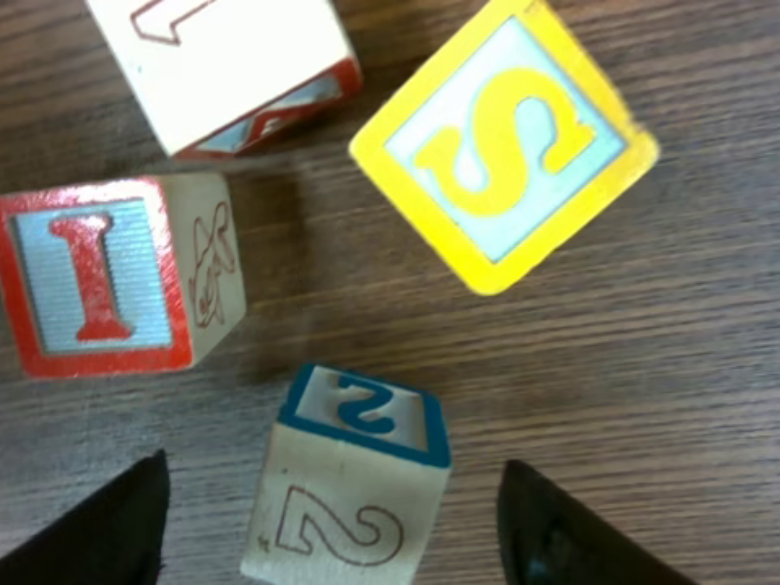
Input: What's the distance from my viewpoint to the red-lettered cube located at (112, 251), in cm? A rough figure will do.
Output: approximately 8 cm
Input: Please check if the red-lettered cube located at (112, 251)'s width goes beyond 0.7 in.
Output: yes
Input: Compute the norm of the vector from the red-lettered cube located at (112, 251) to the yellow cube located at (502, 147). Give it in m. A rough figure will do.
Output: approximately 0.06 m
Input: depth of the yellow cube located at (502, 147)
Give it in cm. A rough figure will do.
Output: approximately 7 cm
